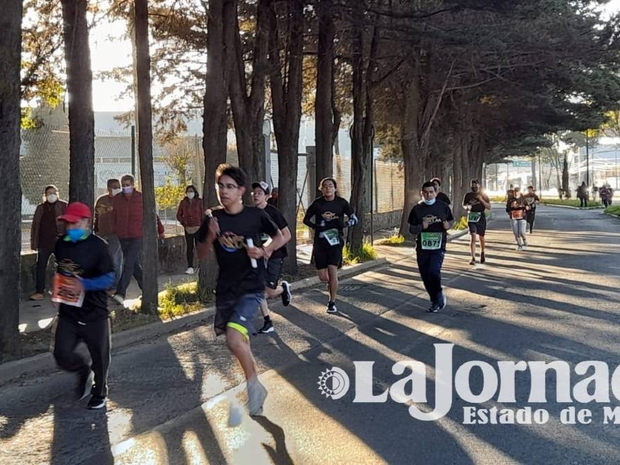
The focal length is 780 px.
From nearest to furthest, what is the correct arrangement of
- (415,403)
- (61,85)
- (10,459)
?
(10,459), (415,403), (61,85)

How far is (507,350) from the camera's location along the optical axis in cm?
793

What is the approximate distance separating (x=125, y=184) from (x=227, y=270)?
6.31 meters

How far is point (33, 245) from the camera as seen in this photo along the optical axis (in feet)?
40.6

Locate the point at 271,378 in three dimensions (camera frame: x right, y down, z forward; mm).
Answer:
(-347, 1341, 7122)

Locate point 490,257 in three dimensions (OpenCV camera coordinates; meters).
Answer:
(4.65, 0.64, 19.94)

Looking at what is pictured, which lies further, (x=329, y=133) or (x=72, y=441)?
(x=329, y=133)

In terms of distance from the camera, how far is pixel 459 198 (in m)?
41.5

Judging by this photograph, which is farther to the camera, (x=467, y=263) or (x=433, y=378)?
(x=467, y=263)

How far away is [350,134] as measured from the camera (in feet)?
75.3

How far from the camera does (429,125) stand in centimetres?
2880

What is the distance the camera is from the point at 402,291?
13.5 metres

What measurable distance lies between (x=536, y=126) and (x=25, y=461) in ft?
112

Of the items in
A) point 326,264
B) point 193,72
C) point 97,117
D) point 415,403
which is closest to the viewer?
point 415,403

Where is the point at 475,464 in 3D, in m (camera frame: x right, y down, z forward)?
(1.02, 1.43, 4.76)

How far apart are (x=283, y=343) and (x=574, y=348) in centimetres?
316

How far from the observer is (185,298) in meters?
11.9

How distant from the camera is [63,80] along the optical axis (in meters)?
12.9

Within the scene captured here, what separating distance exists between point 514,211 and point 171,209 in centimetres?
901

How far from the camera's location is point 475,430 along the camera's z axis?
17.9ft

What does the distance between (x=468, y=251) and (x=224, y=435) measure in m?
18.0

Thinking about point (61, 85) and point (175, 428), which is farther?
point (61, 85)

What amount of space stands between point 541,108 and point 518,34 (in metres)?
12.8
